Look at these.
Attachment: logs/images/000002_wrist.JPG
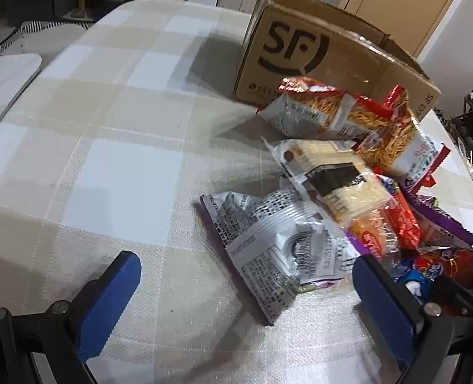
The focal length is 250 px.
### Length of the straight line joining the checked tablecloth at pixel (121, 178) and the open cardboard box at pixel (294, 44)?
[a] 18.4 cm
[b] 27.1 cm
a

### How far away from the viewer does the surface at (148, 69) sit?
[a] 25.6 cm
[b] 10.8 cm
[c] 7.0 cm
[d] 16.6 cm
a

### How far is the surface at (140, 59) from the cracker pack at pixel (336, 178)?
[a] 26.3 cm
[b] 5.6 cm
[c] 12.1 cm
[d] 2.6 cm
a

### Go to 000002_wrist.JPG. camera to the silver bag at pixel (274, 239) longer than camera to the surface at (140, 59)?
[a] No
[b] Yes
a

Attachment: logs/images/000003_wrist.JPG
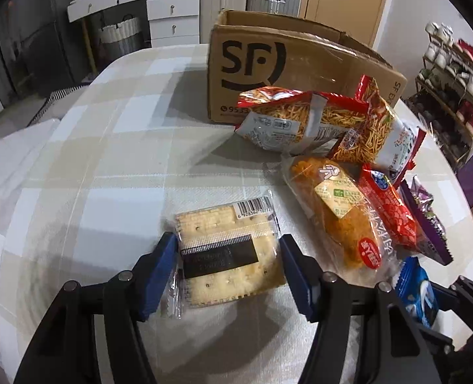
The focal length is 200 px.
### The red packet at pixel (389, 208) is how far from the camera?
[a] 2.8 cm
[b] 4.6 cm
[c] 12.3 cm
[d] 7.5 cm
c

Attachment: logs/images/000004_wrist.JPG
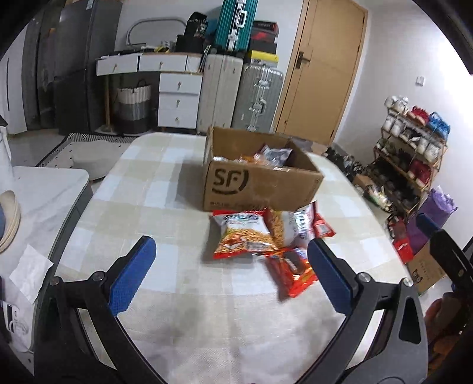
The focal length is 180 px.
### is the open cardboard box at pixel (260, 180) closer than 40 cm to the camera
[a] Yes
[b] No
a

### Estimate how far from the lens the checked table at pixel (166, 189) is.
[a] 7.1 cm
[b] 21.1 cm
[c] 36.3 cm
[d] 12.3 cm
c

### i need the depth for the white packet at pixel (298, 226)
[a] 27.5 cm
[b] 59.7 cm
a

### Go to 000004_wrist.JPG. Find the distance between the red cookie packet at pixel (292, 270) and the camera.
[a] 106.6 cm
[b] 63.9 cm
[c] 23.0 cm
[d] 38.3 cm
c

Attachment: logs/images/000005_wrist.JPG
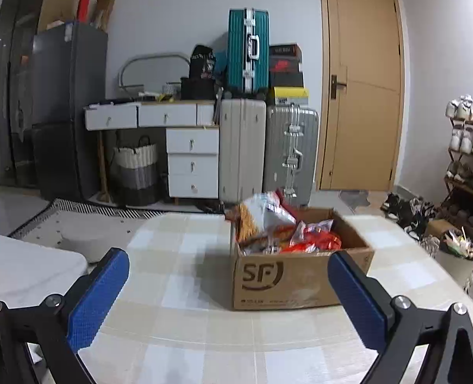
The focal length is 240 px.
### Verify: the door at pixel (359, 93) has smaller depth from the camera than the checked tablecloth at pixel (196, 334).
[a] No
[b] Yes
a

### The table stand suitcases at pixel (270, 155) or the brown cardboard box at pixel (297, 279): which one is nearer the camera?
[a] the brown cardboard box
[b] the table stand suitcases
a

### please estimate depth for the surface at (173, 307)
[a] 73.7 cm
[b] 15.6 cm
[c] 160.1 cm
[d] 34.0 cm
d

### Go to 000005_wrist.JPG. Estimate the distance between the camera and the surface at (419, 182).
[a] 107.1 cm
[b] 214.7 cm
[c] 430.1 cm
b

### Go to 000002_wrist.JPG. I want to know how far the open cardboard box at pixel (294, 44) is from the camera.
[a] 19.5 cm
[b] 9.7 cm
a

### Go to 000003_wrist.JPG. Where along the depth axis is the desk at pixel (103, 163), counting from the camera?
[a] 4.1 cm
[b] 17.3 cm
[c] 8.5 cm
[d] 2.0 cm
b

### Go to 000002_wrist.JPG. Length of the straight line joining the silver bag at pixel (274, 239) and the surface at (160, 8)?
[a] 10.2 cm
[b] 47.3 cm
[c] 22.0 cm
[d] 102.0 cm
b

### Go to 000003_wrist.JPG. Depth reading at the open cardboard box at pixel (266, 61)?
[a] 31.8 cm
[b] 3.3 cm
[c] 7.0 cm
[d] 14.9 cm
d

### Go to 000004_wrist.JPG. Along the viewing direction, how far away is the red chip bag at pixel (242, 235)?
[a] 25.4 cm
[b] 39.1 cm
a

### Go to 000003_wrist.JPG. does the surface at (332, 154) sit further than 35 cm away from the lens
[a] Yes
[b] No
b

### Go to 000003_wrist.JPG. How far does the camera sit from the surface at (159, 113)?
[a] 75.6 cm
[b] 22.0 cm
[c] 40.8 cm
b

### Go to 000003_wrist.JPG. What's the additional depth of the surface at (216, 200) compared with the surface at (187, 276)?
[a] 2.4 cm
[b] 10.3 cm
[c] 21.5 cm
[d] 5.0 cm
d

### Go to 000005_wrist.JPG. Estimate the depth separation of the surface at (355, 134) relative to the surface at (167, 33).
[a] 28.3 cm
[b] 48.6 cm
b

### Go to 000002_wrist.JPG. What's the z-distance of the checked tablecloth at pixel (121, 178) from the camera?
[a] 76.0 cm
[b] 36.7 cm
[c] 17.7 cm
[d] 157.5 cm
c

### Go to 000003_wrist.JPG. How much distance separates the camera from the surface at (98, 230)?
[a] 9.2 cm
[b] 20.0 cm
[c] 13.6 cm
c

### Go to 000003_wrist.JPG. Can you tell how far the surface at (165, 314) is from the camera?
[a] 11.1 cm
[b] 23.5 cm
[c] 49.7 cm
a

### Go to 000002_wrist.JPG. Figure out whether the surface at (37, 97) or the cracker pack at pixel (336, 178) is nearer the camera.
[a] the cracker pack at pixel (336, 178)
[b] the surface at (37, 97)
a

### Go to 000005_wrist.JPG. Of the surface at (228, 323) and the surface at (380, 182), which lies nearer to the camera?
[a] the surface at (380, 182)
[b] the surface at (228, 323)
b

